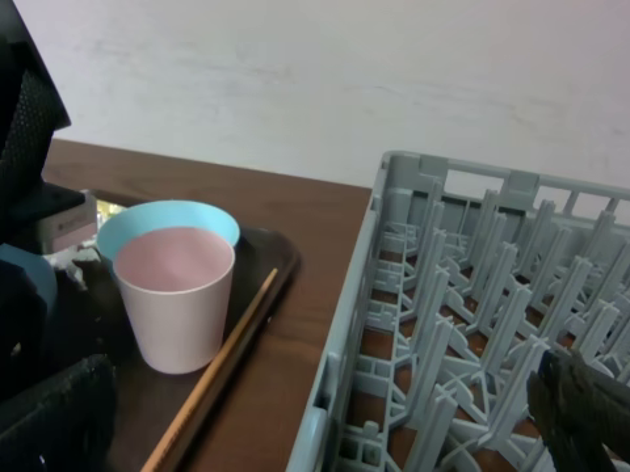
Camera distance of the cup at 176,261? Roughly is fine.
Answer: The image puts the cup at 176,261 at a depth of 30 cm.
Along its longest axis, how long is the cup at 176,261? Roughly is fine.
Answer: Tip to tip, the cup at 176,261 measures about 10 cm.
Give your best guess for how wide the cup at 176,261 is. Roughly is fine.
Answer: Edge to edge, the cup at 176,261 spans 6 cm.
